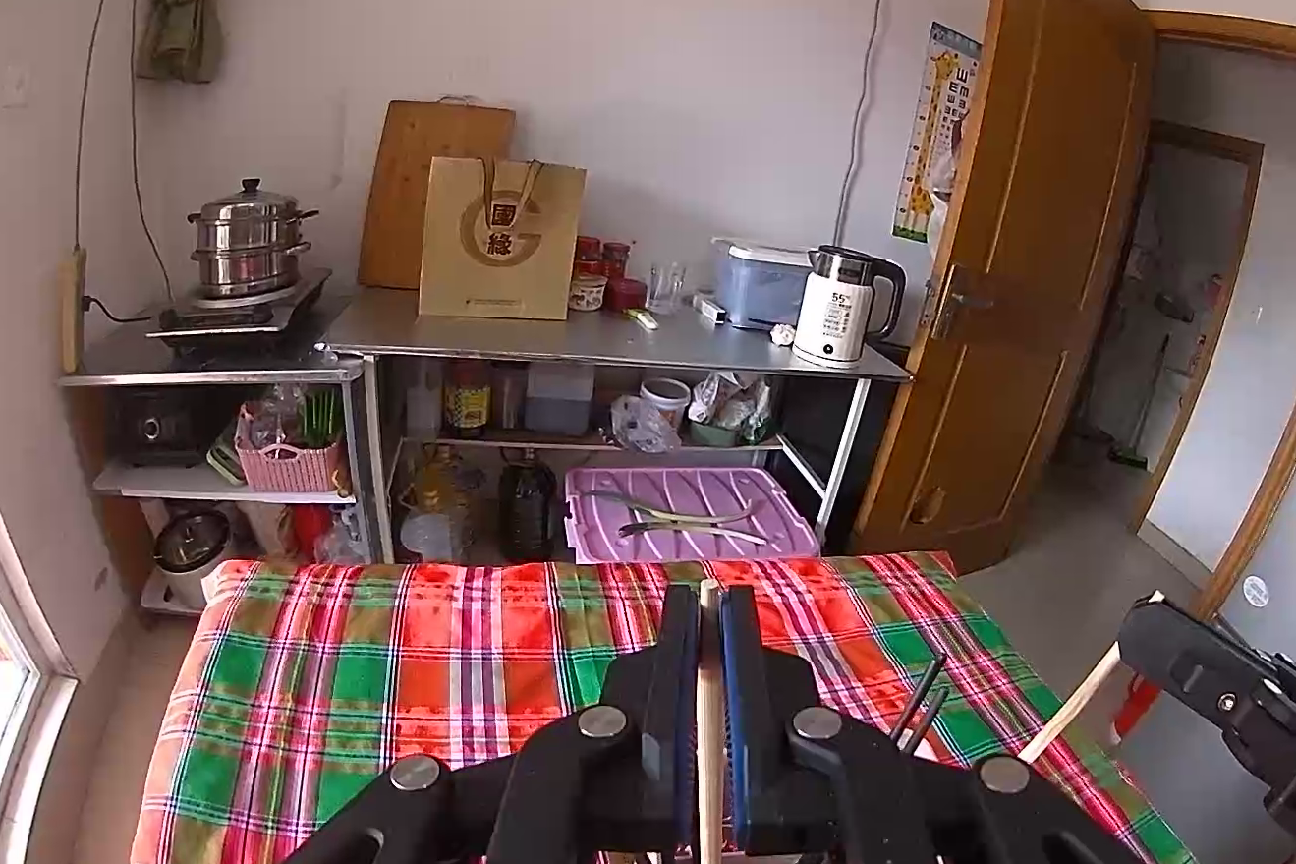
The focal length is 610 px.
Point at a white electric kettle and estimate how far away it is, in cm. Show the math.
Position in the image: (837, 301)
Opposite edges: (839, 368), (860, 253)
Size in pixels = √((860 − 839)² + (368 − 253)²) = 117 px
True size ≈ 24.3 cm
Distance = focal length × true size ÷ size in pixels = 610 × 24.3 ÷ 117 = 126.7 cm
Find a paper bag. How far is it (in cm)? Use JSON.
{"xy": [499, 221], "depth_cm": 105.4}
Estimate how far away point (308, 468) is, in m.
0.945
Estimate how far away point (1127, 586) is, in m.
1.998
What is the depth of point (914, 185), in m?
1.583
